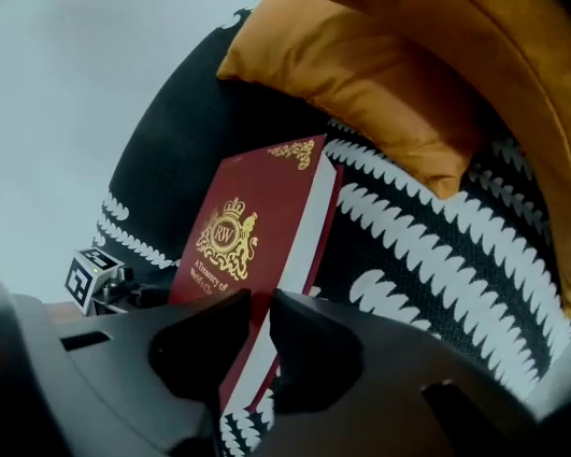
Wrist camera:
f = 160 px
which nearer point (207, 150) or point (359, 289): point (359, 289)
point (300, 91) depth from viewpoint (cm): 16.8
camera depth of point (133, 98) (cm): 18.3
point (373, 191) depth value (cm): 21.0
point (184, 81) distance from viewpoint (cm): 19.5
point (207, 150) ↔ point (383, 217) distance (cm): 30.7
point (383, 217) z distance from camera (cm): 19.2
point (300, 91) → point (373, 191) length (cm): 16.4
